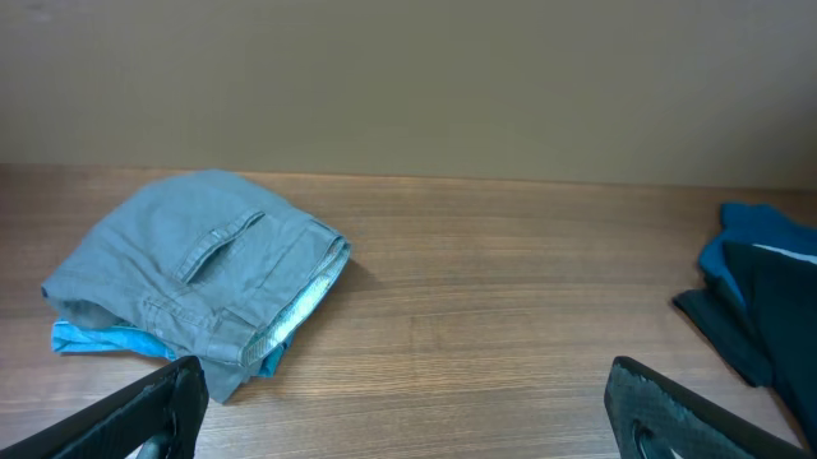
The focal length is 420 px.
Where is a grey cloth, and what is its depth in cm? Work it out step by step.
Position in the image: (208, 265)
Edges: (105, 217), (292, 330)
Apparent size = sqrt((292 - 105)**2 + (330 - 217)**2) = 218 px
Physical size ~ 24.8 cm
Distance = focal length * physical size / apparent size = 420 * 24.8 / 218 = 47.8 cm
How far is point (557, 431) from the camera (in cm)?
47.8
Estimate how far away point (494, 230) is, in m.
0.68
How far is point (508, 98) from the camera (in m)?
0.63
